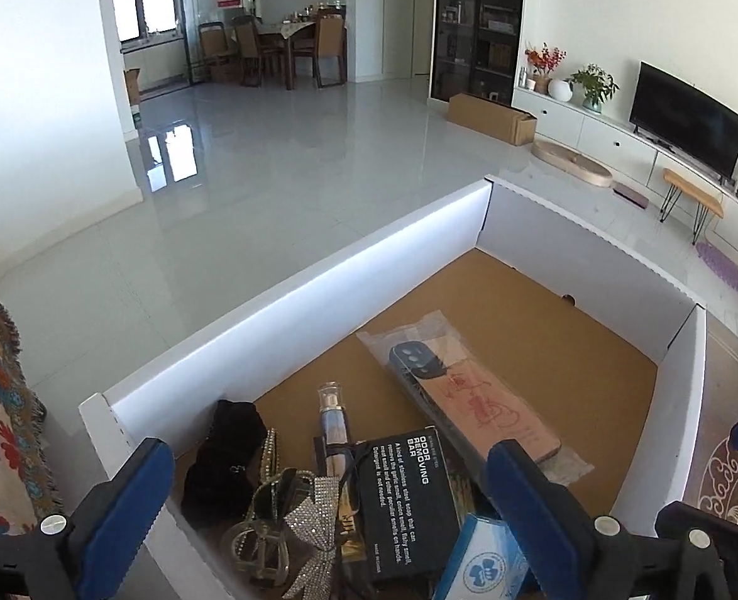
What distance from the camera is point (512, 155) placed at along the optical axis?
255.8cm

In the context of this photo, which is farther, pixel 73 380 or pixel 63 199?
pixel 63 199

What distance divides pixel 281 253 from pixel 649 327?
4.719 feet

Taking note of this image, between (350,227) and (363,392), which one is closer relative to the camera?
(363,392)

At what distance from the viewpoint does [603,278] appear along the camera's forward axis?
41.7 cm

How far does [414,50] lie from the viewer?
4160 millimetres

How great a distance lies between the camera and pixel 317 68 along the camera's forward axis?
3.710m

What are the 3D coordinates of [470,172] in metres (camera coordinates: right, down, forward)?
(0.640, -0.796, 2.267)

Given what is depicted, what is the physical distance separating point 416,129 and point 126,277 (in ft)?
7.635

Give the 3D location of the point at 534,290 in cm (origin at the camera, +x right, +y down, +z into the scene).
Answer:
(21.8, -1.6, 47.6)

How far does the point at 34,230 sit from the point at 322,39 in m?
3.416

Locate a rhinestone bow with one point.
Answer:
[317,526]

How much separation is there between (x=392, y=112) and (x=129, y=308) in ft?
9.094

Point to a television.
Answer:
[685,116]

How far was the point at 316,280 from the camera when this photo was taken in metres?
0.320

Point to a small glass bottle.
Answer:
[334, 426]

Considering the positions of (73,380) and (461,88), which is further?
(461,88)

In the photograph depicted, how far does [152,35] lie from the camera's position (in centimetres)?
347.7

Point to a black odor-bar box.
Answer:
(407, 511)

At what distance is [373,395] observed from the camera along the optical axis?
34.2cm

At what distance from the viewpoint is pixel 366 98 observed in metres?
3.534
